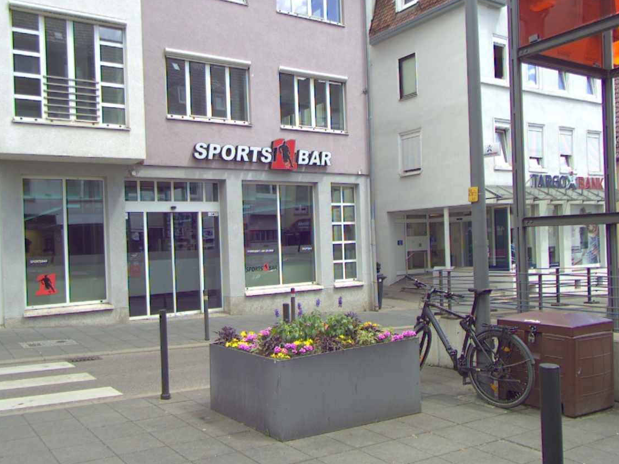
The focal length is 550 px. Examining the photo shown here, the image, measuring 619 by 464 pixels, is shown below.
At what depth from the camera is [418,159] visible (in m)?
21.6

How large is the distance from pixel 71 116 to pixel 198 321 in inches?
197

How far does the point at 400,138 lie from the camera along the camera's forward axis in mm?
22290

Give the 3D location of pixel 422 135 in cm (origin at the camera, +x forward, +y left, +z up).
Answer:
(2133, -413, 345)

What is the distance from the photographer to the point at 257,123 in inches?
565

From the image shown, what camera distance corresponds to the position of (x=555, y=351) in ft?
17.5

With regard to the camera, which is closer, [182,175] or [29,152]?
[29,152]

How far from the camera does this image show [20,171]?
424 inches

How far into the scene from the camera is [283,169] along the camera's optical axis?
14771 mm

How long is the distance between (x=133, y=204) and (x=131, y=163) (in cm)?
96

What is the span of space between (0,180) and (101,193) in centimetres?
216

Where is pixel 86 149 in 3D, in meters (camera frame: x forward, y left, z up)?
(10.66, 4.56, 1.62)

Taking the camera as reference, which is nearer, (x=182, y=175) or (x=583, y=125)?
(x=182, y=175)

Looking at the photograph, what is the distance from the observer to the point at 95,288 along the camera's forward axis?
11919mm

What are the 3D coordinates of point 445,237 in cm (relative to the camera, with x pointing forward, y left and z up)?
(2091, -489, -19)

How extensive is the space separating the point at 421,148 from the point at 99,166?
13.2m

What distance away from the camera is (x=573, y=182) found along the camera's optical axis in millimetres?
22356

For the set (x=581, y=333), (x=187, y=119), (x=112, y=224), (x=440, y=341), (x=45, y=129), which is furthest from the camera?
(x=187, y=119)

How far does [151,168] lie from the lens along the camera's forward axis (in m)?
12.4

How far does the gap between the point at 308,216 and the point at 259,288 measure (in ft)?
9.02

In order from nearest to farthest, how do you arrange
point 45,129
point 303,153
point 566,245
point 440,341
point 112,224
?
point 440,341, point 45,129, point 112,224, point 303,153, point 566,245

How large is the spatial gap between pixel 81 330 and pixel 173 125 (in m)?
5.17

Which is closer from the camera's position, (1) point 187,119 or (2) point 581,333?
(2) point 581,333
